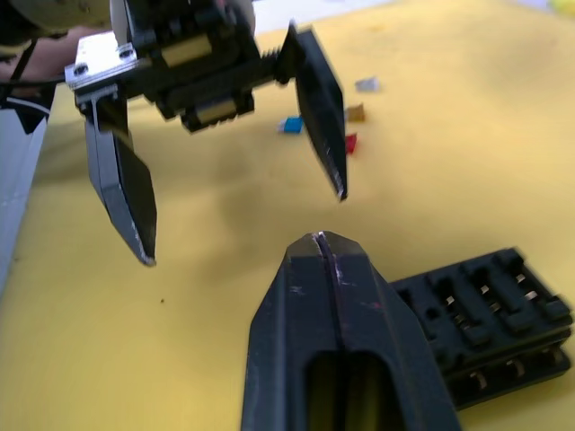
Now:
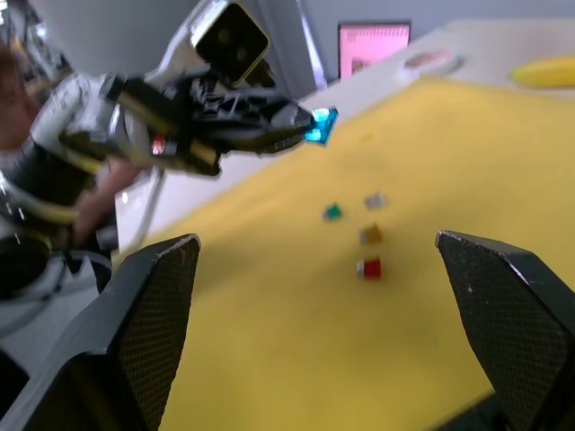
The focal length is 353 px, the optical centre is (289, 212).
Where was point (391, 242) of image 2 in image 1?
[373, 124]
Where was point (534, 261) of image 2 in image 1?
on the gripper
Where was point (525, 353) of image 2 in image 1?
on the gripper
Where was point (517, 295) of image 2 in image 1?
on the gripper
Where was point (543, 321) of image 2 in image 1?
on the gripper
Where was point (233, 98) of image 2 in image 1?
out of view
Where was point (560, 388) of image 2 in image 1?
on the gripper
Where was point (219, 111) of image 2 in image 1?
out of view
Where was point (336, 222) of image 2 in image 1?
hidden
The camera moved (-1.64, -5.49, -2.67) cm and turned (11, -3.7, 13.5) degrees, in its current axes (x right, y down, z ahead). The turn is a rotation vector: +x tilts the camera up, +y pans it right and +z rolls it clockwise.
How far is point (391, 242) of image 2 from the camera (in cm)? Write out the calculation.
Same point in image 1: (373, 124)
Lens distortion: small
With the camera's turn undone = (373, 124) rotated by (-11, 3.7, -13.5) degrees = (379, 173)
Shift in y = 173 - 242 = -69 px
Pixels from centre = 173 - 212 = -39 px
Depth = (focal length × move down - pixels from centre × move ahead) / shift = (353 × (-5.49) - (-39) × (-2.67)) / (-69) = (-1937.97 - 104.13) / (-69) = -2042.1 / (-69) = 29.6 cm
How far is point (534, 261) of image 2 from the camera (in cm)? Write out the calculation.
Same point in image 1: it moves with the camera, so can't triangulate
Depth by eye ≈ 7.2 cm
